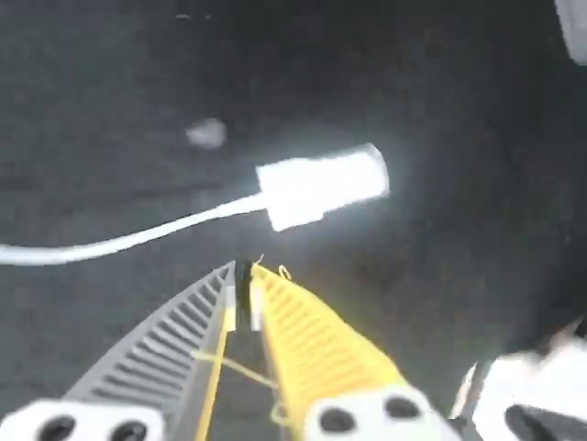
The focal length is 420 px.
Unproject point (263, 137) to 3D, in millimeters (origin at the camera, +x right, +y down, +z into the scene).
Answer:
(-7, -28, 151)

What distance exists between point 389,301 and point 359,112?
3.41 inches

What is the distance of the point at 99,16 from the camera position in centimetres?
13.1

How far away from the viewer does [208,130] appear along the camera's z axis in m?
0.15

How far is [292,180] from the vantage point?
15.9 centimetres

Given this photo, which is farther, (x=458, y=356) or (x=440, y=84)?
(x=458, y=356)

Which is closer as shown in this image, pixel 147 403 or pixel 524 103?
pixel 147 403

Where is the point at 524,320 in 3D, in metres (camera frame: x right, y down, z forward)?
(0.113, 0.049, 0.195)

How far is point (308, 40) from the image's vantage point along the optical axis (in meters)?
0.14

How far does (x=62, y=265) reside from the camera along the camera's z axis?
169mm

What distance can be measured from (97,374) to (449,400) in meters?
0.19

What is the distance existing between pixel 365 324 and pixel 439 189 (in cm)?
7.0

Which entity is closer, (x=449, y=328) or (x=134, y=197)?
(x=134, y=197)

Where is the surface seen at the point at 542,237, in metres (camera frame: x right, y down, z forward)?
(0.110, 0.009, 0.176)

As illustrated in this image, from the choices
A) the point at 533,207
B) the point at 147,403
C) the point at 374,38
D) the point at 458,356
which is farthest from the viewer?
the point at 458,356

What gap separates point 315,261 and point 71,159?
101 mm

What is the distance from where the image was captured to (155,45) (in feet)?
0.45

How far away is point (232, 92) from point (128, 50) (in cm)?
3.5

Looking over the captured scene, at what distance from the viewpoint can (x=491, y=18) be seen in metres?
0.14

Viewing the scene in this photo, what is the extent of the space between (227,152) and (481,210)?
0.10 meters

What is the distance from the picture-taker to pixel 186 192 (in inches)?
6.25

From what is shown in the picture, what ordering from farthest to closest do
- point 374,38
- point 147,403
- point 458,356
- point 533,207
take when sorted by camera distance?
point 458,356, point 533,207, point 374,38, point 147,403

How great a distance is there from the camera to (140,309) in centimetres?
18.0
